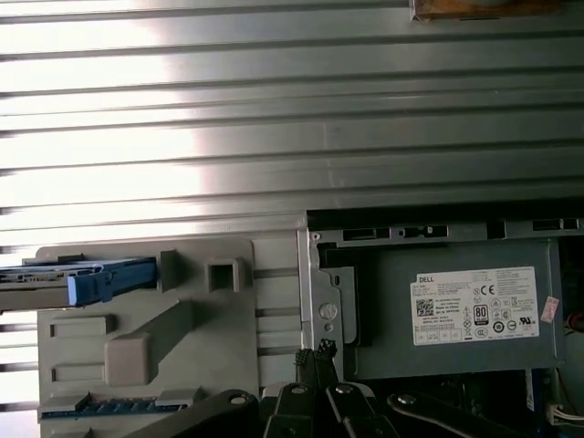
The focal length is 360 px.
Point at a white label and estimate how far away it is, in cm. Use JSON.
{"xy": [487, 305], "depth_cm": 21.4}
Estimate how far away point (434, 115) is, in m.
0.377
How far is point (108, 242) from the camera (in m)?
0.366
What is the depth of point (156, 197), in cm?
36.8
